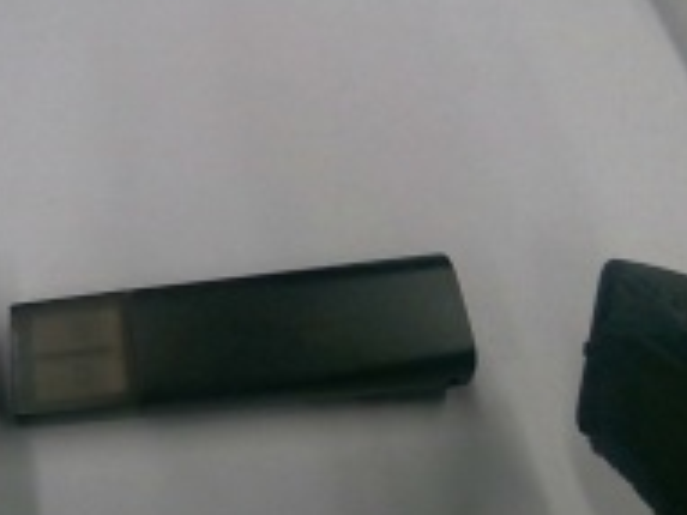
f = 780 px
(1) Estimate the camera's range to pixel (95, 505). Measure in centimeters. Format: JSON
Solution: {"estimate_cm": 9.8}
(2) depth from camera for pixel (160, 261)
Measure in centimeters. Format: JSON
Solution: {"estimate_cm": 11.4}
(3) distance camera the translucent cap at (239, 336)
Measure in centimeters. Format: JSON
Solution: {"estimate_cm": 10.3}
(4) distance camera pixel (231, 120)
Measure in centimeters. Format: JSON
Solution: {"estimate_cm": 12.6}
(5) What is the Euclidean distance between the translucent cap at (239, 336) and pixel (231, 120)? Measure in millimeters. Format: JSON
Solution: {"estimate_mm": 40}
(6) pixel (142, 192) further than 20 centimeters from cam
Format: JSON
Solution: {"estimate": false}
